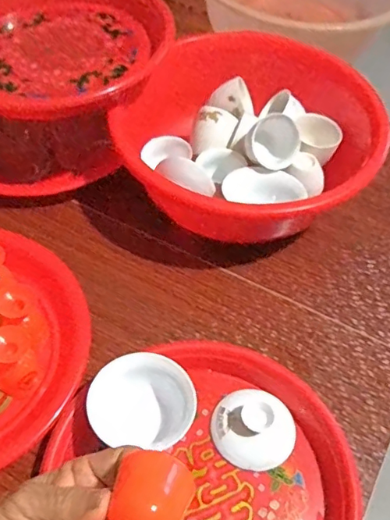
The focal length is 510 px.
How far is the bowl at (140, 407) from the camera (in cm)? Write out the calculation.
Edge pixels: (85, 401), (197, 401)
True size ≈ 9.2 cm
Apparent size = 197 − 85 = 112 px
Depth = focal length × true size / apparent size = 510 × 9.2 / 112 = 41.9 cm
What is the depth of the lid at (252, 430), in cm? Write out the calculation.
Edge pixels: (209, 430), (296, 430)
True size ≈ 7.3 cm
Apparent size = 296 − 209 = 87 px
Depth = focal length × true size / apparent size = 510 × 7.3 / 87 = 42.8 cm
